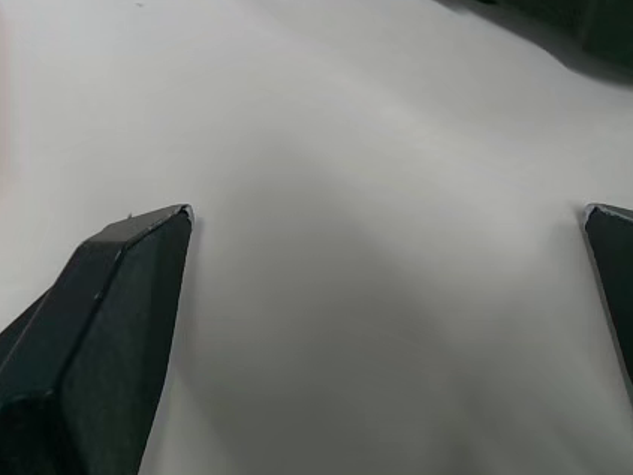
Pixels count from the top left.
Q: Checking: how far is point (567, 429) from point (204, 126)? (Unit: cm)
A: ~8.8cm
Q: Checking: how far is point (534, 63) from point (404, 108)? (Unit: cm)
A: ~3.1cm
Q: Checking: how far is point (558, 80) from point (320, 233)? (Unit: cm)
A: ~6.0cm
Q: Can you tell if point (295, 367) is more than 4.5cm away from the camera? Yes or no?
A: yes
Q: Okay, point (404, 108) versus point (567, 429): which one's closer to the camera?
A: point (567, 429)
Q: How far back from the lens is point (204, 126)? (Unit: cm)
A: ~12.5cm
